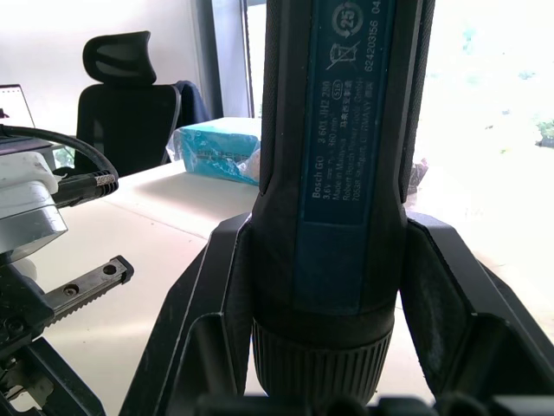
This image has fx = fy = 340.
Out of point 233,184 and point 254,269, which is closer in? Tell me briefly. Looking at point 233,184 and point 254,269, the camera sits closer to point 254,269.
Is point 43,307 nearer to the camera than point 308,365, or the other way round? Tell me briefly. Comparing how far point 308,365 and point 43,307 are from the camera, the nearer is point 308,365.
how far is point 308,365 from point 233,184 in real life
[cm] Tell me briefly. The straight-line distance between point 233,184 and point 308,365 is 50.5 centimeters.
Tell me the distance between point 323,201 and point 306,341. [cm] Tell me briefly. The distance separating point 323,201 and point 306,341 is roughly 3.3 centimeters.
